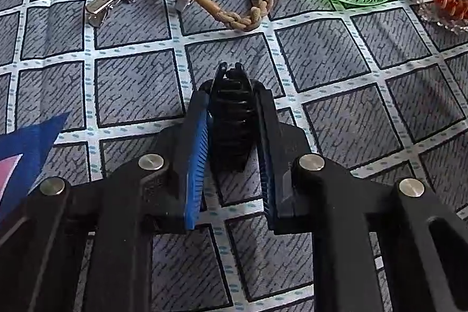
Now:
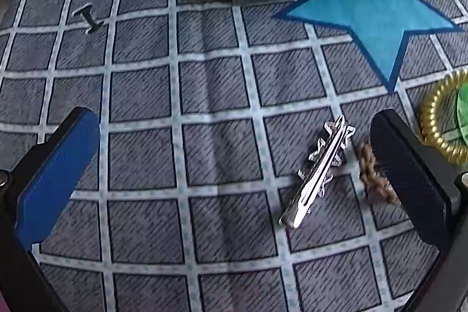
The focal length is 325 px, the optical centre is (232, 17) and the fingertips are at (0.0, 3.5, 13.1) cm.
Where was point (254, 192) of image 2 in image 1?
[75, 0]
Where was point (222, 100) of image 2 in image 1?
out of view
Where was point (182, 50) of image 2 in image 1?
out of view
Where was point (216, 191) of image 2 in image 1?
[49, 4]
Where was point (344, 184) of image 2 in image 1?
out of view
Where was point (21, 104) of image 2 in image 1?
out of view
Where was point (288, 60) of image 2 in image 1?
out of view
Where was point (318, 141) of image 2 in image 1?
out of view
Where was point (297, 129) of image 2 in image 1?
out of view
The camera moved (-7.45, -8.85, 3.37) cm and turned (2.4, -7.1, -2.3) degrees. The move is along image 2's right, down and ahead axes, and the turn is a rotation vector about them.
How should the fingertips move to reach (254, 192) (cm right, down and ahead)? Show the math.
Match in image 1: (75, 0)
Lens distortion: too large to triangulate
Estimated depth ≈ 13.9 cm
Right of the camera ≈ 1.0 cm
Down from the camera ≈ 8.4 cm
Offset = (right, down, depth) - fingertips = (1.0, 8.4, 13.9) - (0.0, 3.5, 13.1) = (1.0, 4.9, 0.8) cm
Between the fingers? no
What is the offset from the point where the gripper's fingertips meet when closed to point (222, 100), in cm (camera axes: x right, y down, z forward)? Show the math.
Match in image 1: out of view, so can't triangulate
Estimated depth ≈ 17.2 cm
Right of the camera = (x - centre x) × depth / focal length = (222 - 232) × 17.2 / 325 = -0.5 cm
Down from the camera = (y - centre y) × depth / focal length = (100 - 17) × 17.2 / 325 = 4.4 cm
Offset = (right, down, depth) - fingertips = (-0.5, 4.4, 17.2) - (0.0, 3.5, 13.1) = (-0.5, 0.9, 4.1) cm
Between the fingers? no
